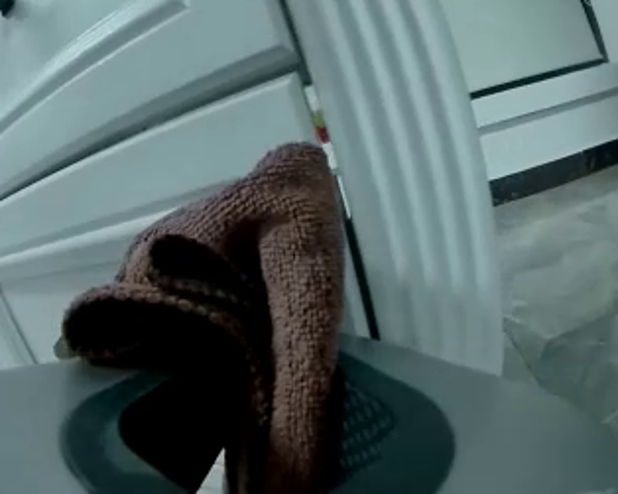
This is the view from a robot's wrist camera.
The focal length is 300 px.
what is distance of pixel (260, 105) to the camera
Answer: 9.0 cm
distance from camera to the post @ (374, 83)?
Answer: 8.4 cm
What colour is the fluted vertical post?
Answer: White or pale grey
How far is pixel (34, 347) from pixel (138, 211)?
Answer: 17.7 cm
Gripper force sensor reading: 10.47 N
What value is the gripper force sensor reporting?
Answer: The gripper force sensor is reporting 10.47 N.
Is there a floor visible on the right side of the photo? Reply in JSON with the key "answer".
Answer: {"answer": "yes"}
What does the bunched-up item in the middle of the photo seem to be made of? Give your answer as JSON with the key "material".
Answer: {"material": "fabric"}
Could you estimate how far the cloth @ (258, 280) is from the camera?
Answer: 8.2 cm
